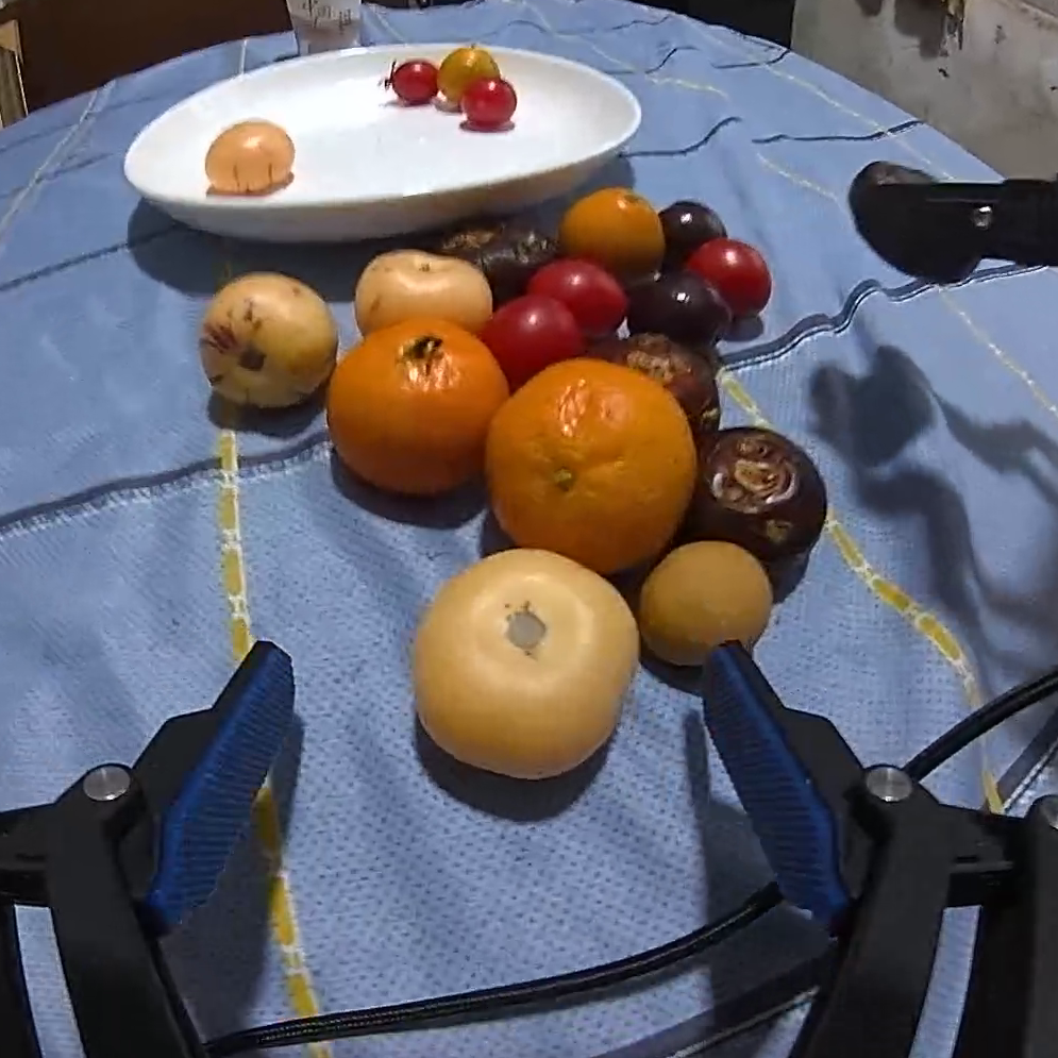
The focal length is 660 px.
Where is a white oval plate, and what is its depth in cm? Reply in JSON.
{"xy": [378, 165], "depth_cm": 28.7}
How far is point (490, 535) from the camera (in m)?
0.16
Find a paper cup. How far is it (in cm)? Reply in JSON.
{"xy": [324, 2], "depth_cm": 41.7}
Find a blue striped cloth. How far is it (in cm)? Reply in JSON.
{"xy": [35, 558], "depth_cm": 15.3}
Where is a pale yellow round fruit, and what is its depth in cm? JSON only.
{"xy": [525, 645], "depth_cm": 10.9}
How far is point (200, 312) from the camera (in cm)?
22.5
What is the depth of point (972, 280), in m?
0.25
